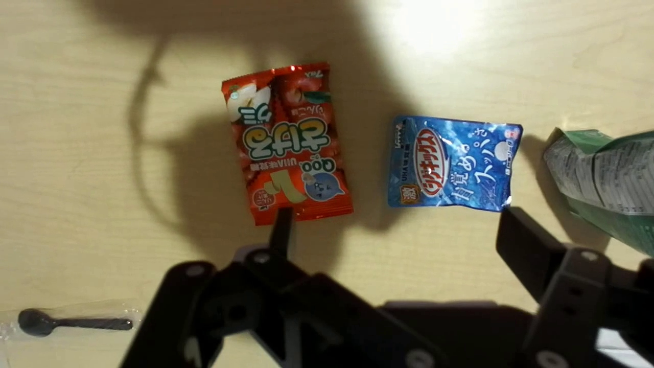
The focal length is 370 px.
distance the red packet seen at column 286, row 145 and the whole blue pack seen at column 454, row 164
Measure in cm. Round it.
16cm
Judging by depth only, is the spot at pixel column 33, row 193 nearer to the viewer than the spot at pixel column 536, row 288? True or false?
false
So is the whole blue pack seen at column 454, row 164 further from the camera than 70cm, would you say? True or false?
false
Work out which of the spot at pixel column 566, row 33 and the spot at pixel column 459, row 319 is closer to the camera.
the spot at pixel column 459, row 319
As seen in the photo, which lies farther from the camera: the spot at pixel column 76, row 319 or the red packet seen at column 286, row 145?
the spot at pixel column 76, row 319
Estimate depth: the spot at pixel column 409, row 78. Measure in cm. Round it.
34cm
